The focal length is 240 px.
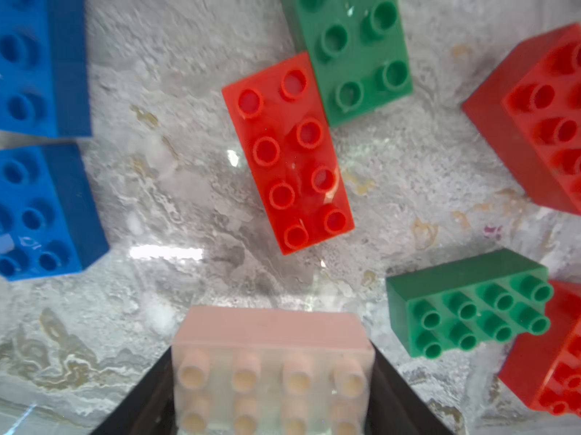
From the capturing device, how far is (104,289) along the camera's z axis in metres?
0.116

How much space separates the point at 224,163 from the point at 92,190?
0.199 feet

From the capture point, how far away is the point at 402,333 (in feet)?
0.422

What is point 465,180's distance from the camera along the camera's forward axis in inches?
4.85

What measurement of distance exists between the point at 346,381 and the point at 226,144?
3.63 inches

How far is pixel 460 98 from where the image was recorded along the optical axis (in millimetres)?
112

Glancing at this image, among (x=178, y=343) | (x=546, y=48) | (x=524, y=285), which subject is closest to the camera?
(x=178, y=343)

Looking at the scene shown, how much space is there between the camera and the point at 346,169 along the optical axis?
0.375 ft

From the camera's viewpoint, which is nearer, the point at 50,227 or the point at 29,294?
the point at 50,227

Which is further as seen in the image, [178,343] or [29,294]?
[29,294]

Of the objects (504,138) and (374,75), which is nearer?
(374,75)

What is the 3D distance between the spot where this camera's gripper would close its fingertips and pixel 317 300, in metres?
0.044

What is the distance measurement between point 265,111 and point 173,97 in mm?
43

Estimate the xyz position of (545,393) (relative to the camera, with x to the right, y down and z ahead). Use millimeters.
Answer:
(133, 87, 144)

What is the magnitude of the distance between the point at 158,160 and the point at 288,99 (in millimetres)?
62

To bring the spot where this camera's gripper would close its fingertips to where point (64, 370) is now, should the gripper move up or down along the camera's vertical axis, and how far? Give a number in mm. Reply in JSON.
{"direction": "down", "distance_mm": 30}

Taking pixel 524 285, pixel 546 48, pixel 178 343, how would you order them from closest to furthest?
pixel 178 343 → pixel 546 48 → pixel 524 285

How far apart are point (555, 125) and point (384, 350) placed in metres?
0.122

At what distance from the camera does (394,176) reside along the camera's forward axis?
118mm

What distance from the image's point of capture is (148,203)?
0.349 feet

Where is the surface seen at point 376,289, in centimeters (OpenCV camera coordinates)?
(4.5, 3.6, 13.5)

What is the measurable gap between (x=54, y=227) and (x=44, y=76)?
0.162 ft

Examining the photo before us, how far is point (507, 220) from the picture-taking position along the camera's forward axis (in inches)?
5.20

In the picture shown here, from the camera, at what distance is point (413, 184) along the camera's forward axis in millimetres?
120

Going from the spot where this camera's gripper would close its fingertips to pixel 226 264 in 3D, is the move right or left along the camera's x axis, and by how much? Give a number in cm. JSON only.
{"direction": "left", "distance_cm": 2.4}

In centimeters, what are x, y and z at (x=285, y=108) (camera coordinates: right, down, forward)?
(-0.2, -3.6, 8.5)

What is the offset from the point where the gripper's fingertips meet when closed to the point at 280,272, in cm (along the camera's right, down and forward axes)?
(0.3, -2.3, 3.0)
